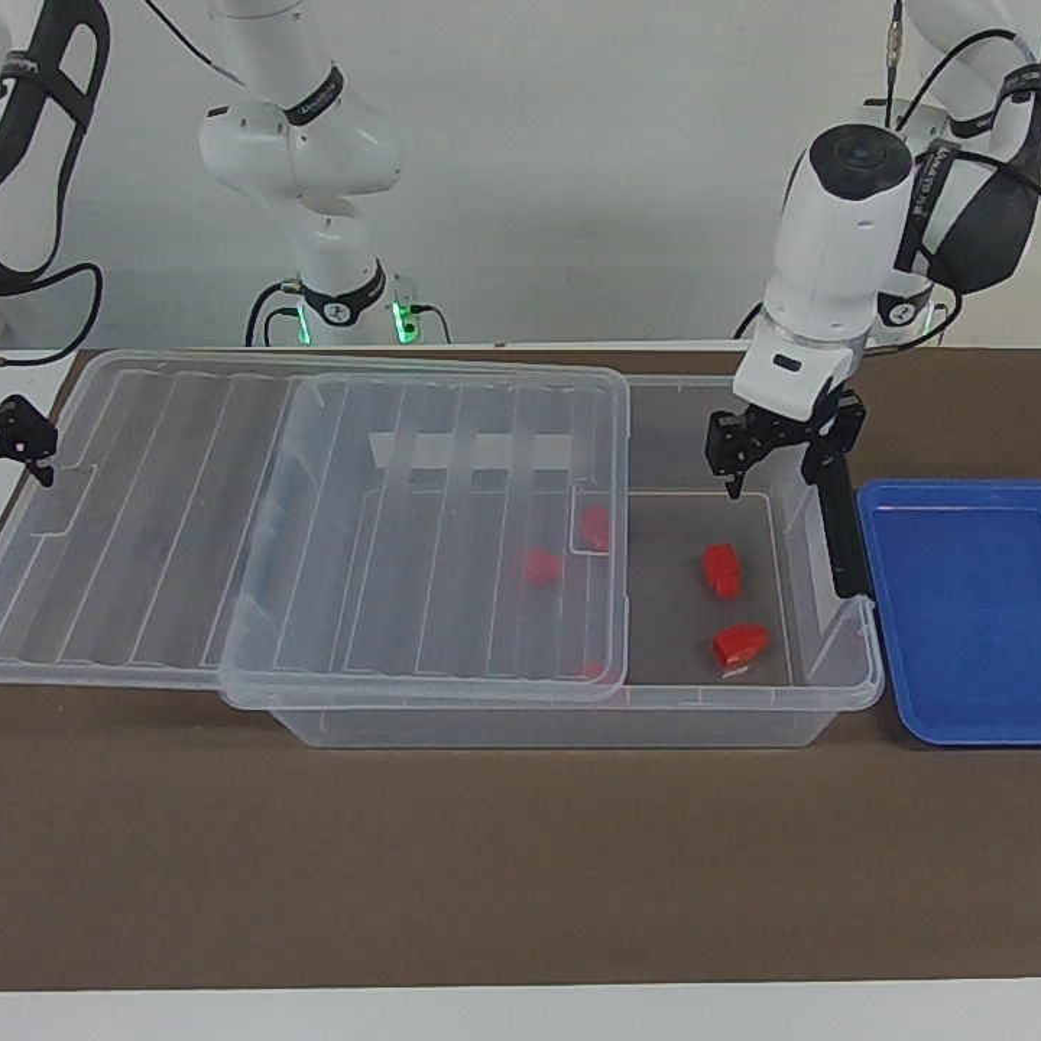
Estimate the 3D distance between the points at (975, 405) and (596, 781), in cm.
71.9
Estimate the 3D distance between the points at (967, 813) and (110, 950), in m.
0.810
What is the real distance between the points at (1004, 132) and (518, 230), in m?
1.288
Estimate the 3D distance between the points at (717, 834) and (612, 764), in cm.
12.4
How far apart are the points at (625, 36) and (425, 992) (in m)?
1.445
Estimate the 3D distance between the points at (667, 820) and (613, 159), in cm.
128.7
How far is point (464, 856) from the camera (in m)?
0.846
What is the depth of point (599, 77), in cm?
156.1
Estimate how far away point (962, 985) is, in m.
0.787
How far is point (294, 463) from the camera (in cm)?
90.8
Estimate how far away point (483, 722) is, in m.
0.921
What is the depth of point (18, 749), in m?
0.897
